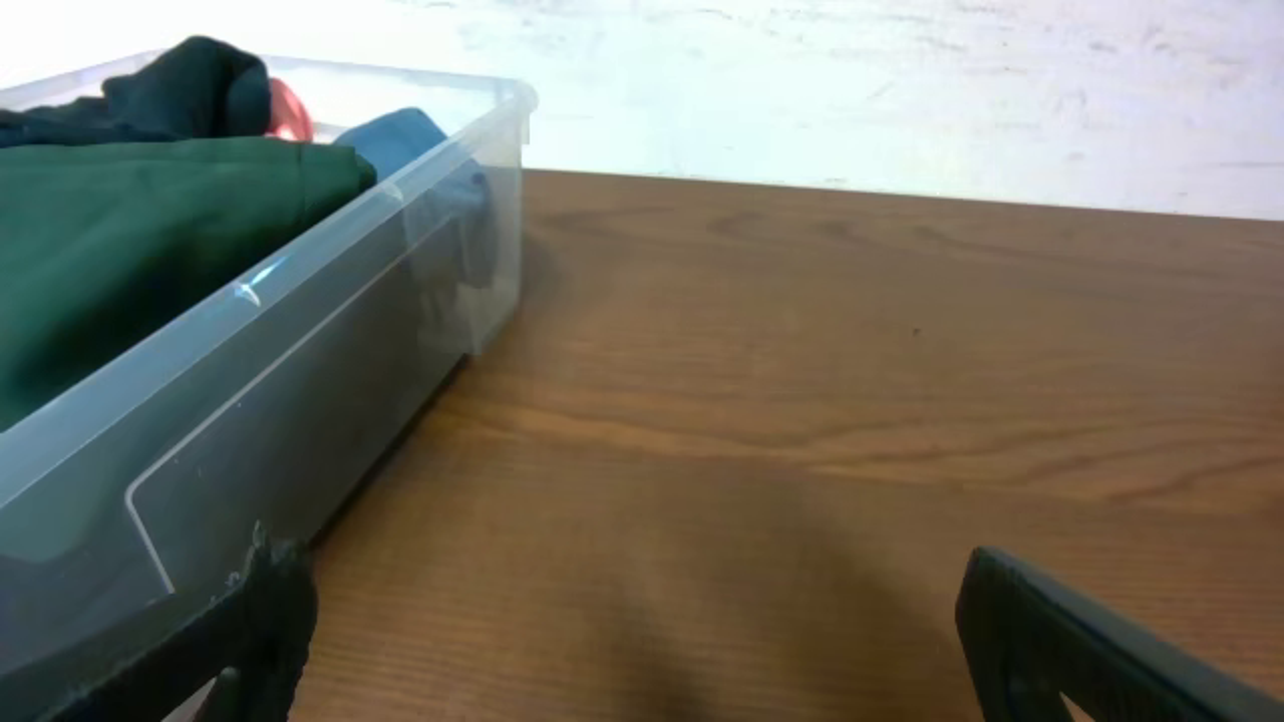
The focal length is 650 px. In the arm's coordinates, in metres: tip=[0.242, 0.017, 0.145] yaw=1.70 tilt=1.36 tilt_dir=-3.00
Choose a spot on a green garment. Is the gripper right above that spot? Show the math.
Green garment: pixel (141, 221)
Where the gripper would land: below the image
Error right in the image ≈ -0.171 m
Error up in the image ≈ 0.148 m
Image right, in the arm's axes = (cos(yaw), sin(yaw)) = (cos(1.70), sin(1.70)) = (-0.129, 0.992)
Image up, in the arm's axes = (-sin(yaw), cos(yaw)) = (-0.992, -0.129)
Move = error right × image right + error up × image up = -0.171 × (-0.129, 0.992) + 0.148 × (-0.992, -0.129) = (-0.125, -0.189) m
New position = tip + move = (0.242, 0.017) + (-0.125, -0.189) = (0.117, -0.172) m
Distance to move = √((-0.125)² + (-0.189)²) = 0.227 m
Lined up (within 0.02 m)? 0.227 ≥ 0.02, so no
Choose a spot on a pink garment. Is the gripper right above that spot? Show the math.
Pink garment: pixel (291, 121)
Where the gripper would land: below the image
Error right in the image ≈ -0.206 m
Error up in the image ≈ 0.331 m
Image right, in the arm's axes = (cos(yaw), sin(yaw)) = (cos(1.70), sin(1.70)) = (-0.129, 0.992)
Image up, in the arm's axes = (-sin(yaw), cos(yaw)) = (-0.992, -0.129)
Move = error right × image right + error up × image up = -0.206 × (-0.129, 0.992) + 0.331 × (-0.992, -0.129) = (-0.302, -0.247) m
New position = tip + move = (0.242, 0.017) + (-0.302, -0.247) = (-0.060, -0.230) m
Distance to move = √((-0.302)² + (-0.247)²) = 0.390 m
Lined up (within 0.02 m)? 0.390 ≥ 0.02, so no
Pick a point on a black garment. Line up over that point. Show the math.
Black garment: pixel (197, 97)
Where the gripper would land: below the image
Error right in the image ≈ -0.230 m
Error up in the image ≈ 0.291 m
Image right, in the arm's axes = (cos(yaw), sin(yaw)) = (cos(1.70), sin(1.70)) = (-0.129, 0.992)
Image up, in the arm's axes = (-sin(yaw), cos(yaw)) = (-0.992, -0.129)
Move = error right × image right + error up × image up = -0.230 × (-0.129, 0.992) + 0.291 × (-0.992, -0.129) = (-0.259, -0.266) m
New position = tip + move = (0.242, 0.017) + (-0.259, -0.266) = (-0.017, -0.249) m
Distance to move = √((-0.259)² + (-0.266)²) = 0.371 m
Lined up before the move (within 0.02 m)? 0.371 ≥ 0.02, so no
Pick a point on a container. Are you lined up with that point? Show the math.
Container: pixel (221, 434)
Where the gripper would land: below the image
Error right in the image ≈ -0.137 m
Error up in the image ≈ 0.096 m
Image right, in the arm's axes = (cos(yaw), sin(yaw)) = (cos(1.70), sin(1.70)) = (-0.129, 0.992)
Image up, in the arm's axes = (-sin(yaw), cos(yaw)) = (-0.992, -0.129)
Move = error right × image right + error up × image up = -0.137 × (-0.129, 0.992) + 0.096 × (-0.992, -0.129) = (-0.078, -0.148) m
New position = tip + move = (0.242, 0.017) + (-0.078, -0.148) = (0.164, -0.131) m
Distance to move = √((-0.078)² + (-0.148)²) = 0.167 m
Lined up (within 0.02 m)? 0.167 ≥ 0.02, so no
